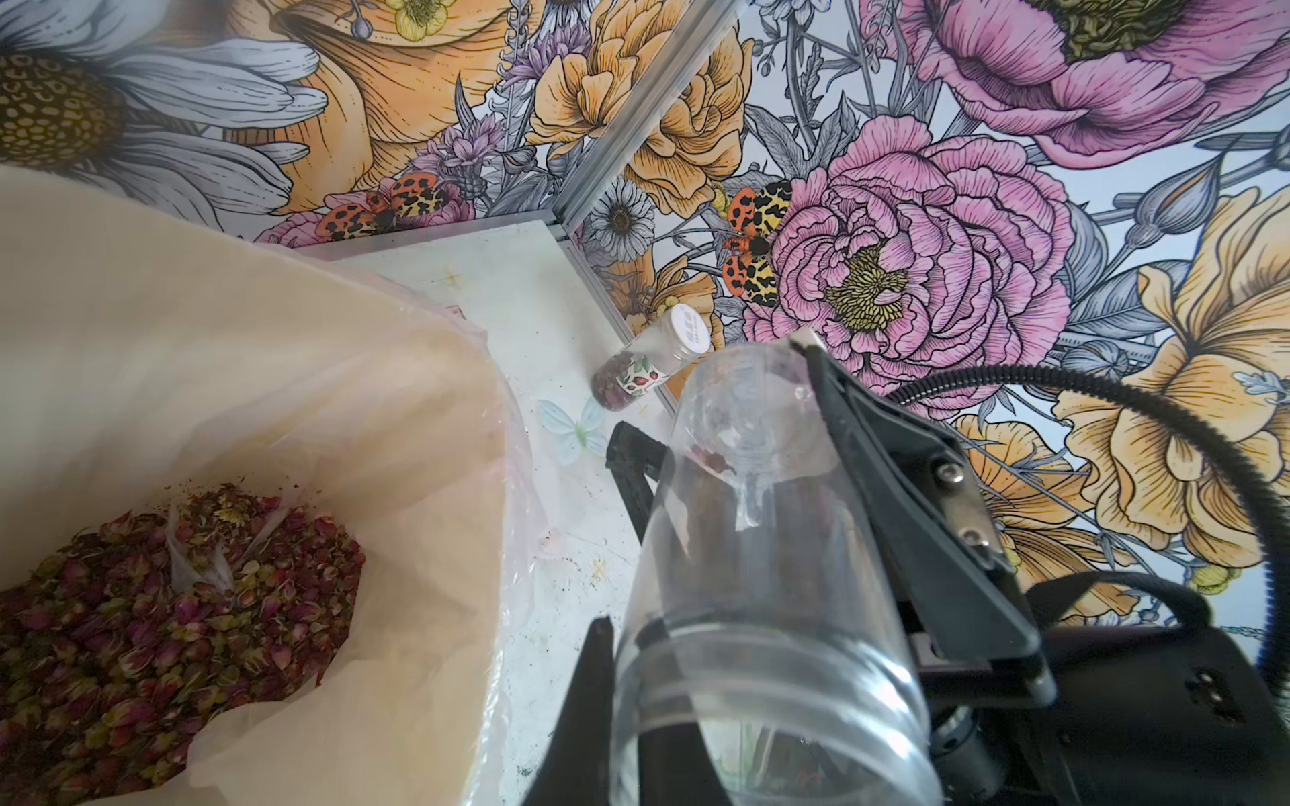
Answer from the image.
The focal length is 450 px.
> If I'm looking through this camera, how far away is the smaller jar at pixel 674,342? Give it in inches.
20.5 in or so.
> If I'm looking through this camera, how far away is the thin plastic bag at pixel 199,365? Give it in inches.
8.3 in or so.
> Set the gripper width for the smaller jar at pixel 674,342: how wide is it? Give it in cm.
Around 6.1 cm, I'd say.
